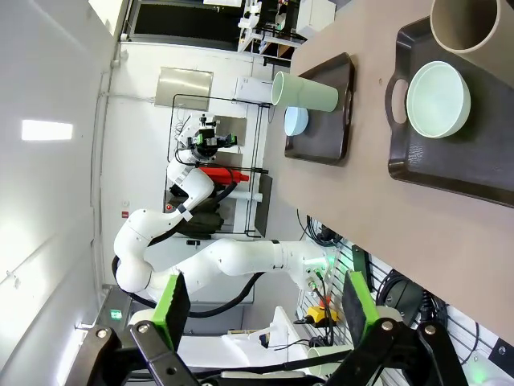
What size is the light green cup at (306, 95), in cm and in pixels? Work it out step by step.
True size ≈ 17.1 cm
Edges: (272, 87), (336, 103)
Apparent size = √((336 − 272)² + (103 − 87)²) = 66 px
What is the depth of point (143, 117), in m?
4.02
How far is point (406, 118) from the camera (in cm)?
46.3
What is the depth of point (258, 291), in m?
4.26
